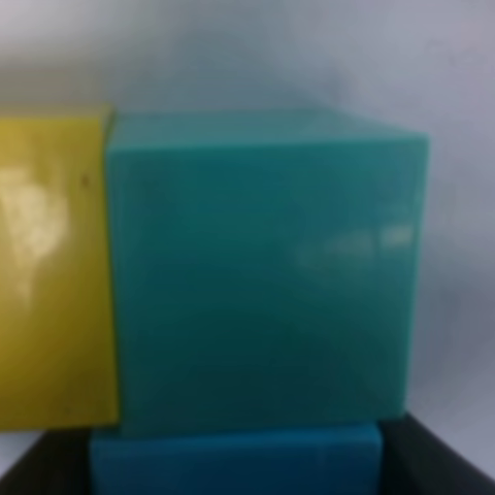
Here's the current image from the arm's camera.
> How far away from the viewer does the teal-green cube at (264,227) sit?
8.3 centimeters
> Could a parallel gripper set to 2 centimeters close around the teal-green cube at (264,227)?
nope
